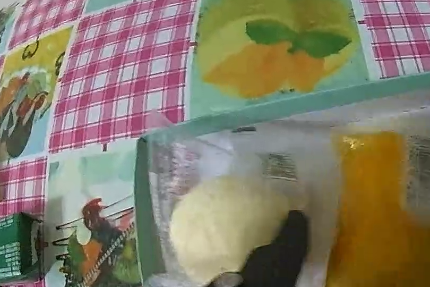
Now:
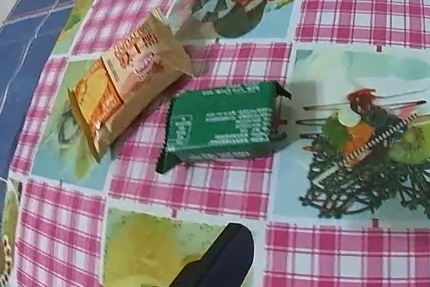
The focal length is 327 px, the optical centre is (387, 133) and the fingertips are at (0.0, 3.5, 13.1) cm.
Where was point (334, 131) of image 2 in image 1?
[75, 251]
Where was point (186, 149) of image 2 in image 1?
out of view
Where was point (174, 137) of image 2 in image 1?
out of view
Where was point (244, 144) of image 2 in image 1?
[11, 277]
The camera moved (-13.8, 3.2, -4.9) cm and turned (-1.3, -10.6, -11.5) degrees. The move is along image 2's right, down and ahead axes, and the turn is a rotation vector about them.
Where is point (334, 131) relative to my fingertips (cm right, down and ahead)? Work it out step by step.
Match in image 1: (75, 251)
Lens distortion: too large to triangulate
Depth by eye ≈ 19.8 cm
Right of the camera = (x - centre x) · depth / focal length = (334 - 387) · 19.8 / 327 = -3.2 cm
Down from the camera = (y - centre y) · depth / focal length = (131 - 133) · 19.8 / 327 = -0.1 cm
From the fingertips = (right, down, depth) - fingertips = (-3.2, -0.1, 19.8) - (0.0, 3.5, 13.1) = (-3.2, -3.6, 6.7) cm
Is that point where the fingertips would close? no
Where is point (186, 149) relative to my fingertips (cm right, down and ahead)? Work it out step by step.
Match in image 1: out of view, so can't triangulate
Depth by eye ≈ 15.8 cm
Right of the camera ≈ -11.3 cm
Down from the camera ≈ 0.9 cm
From the fingertips = (right, down, depth) - fingertips = (-11.3, 0.9, 15.8) - (0.0, 3.5, 13.1) = (-11.3, -2.6, 2.7) cm
Is that point where the fingertips would close? no
